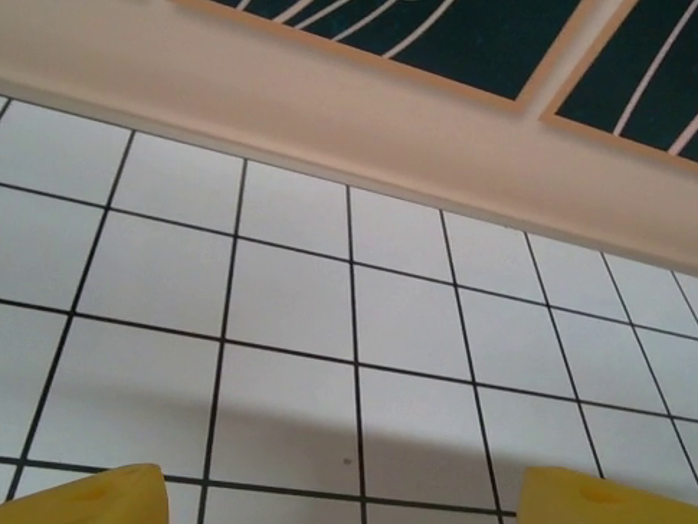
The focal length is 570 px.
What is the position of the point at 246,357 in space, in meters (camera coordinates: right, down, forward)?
(-0.071, 0.066, 0.390)

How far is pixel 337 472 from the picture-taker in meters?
0.359

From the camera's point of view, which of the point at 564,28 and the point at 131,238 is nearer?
the point at 131,238

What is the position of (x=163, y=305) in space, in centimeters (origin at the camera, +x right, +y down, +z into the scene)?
(-13.0, 3.1, 39.3)

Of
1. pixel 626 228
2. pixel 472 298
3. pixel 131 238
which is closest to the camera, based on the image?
pixel 131 238

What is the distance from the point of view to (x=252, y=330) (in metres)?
0.407

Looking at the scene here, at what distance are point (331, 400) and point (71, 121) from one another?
32.0 centimetres

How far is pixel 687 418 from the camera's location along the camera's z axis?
511mm

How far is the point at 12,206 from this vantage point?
1.314 feet

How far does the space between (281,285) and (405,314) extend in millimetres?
105

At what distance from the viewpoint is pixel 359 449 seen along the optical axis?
375mm

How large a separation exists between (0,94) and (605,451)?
0.575 meters

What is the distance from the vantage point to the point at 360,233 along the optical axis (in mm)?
513

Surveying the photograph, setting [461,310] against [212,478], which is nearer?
[212,478]

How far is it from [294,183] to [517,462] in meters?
0.301

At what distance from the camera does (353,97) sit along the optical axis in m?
0.527

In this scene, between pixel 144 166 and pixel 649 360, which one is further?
pixel 649 360

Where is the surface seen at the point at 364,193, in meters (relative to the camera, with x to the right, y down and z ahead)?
(0.015, -0.065, 0.552)

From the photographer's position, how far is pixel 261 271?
445 mm

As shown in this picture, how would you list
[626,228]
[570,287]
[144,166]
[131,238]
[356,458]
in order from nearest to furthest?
1. [356,458]
2. [131,238]
3. [144,166]
4. [570,287]
5. [626,228]

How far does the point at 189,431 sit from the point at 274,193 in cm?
23.5

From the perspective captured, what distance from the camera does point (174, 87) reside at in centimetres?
51.0

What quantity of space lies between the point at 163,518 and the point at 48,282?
33.0 cm
